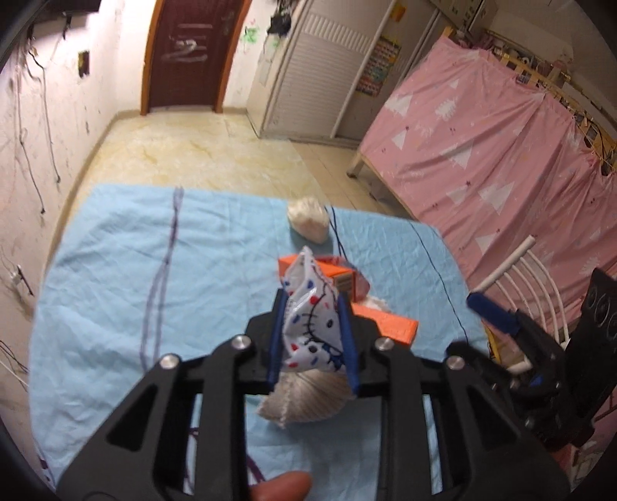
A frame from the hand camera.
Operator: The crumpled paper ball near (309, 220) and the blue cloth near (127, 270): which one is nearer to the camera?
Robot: The blue cloth is in front.
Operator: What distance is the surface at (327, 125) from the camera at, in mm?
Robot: Approximately 2159 mm.
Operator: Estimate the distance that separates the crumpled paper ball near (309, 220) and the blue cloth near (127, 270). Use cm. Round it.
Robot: Somewhere around 20 cm.
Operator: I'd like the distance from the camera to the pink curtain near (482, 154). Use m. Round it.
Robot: 1.10 m or so.
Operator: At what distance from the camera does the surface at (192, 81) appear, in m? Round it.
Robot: 1.73 m, roughly.
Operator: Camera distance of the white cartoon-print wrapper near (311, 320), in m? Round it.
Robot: The camera is 0.10 m from the white cartoon-print wrapper near (311, 320).
